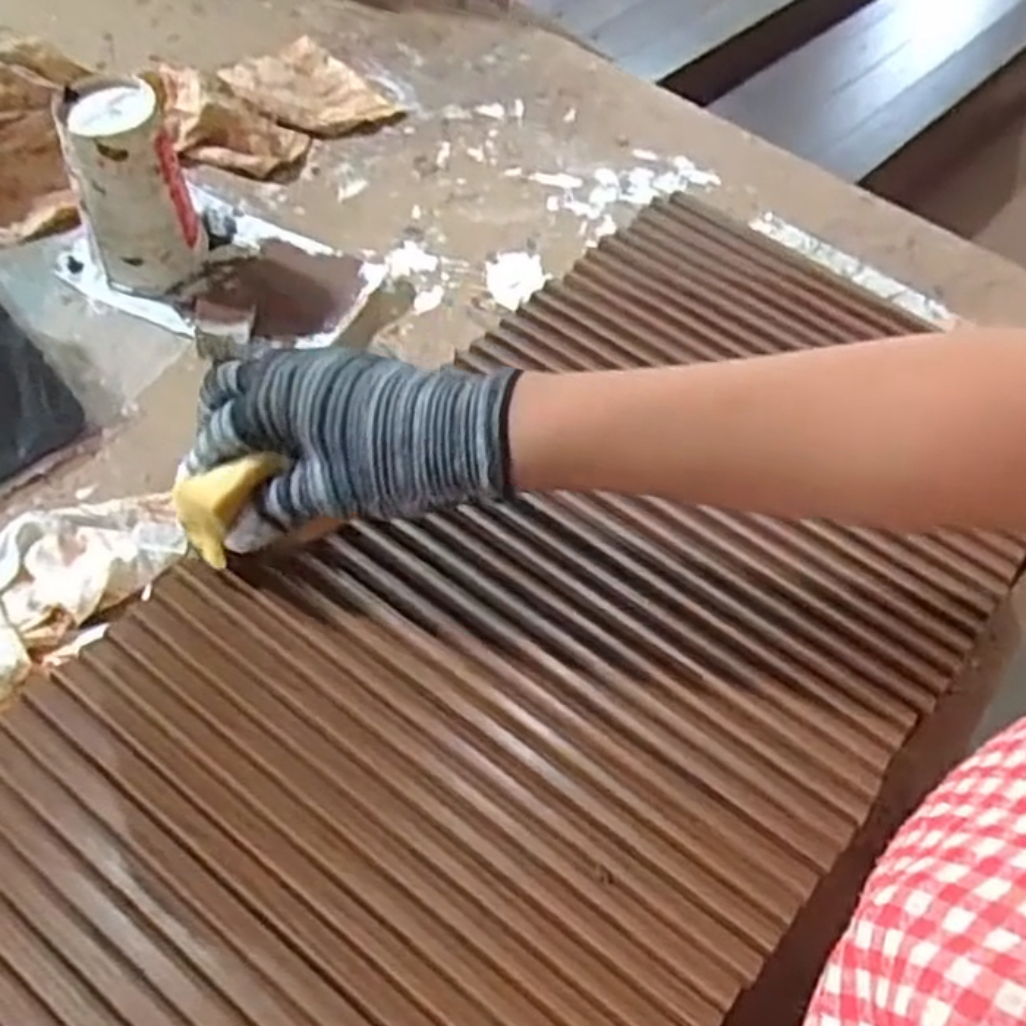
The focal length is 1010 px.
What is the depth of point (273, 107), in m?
0.789
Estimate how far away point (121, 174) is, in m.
0.637
